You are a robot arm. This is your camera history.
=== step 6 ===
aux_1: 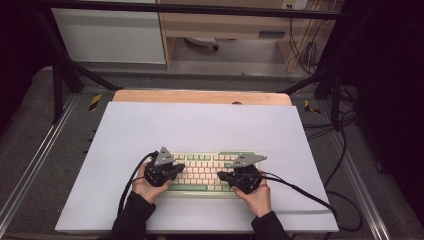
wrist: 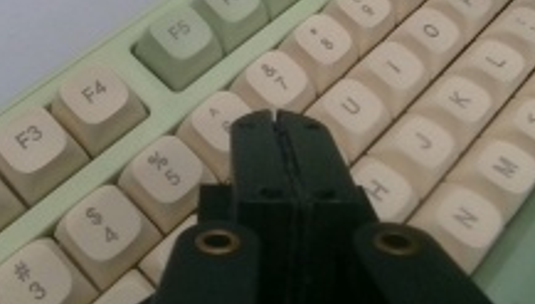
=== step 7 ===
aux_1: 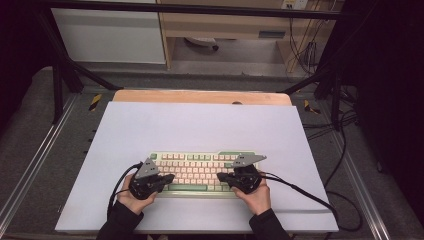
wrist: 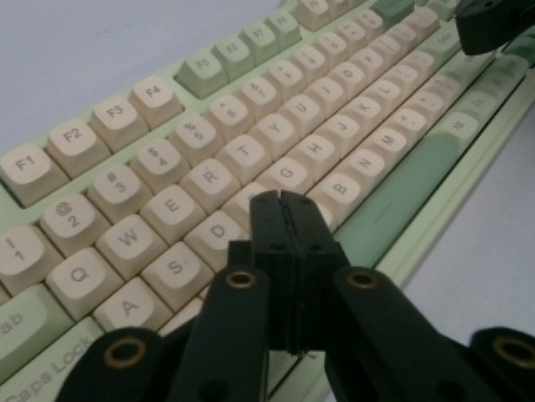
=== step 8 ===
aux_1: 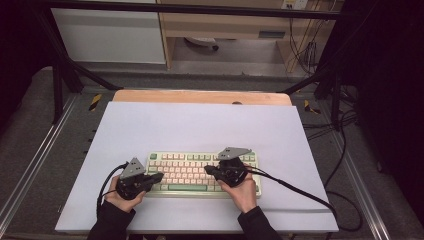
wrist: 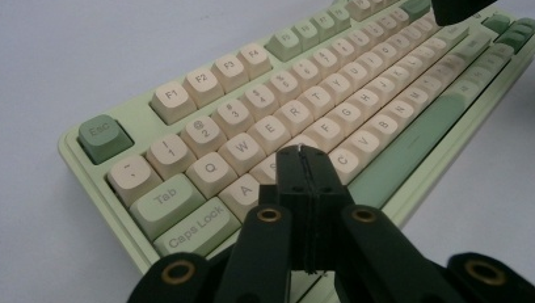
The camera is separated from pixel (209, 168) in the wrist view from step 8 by 12.9cm.
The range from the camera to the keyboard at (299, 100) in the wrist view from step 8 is 16.2cm.
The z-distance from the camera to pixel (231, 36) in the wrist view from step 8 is 24.5cm.
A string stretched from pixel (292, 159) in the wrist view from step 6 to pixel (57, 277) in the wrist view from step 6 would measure 5.8cm.
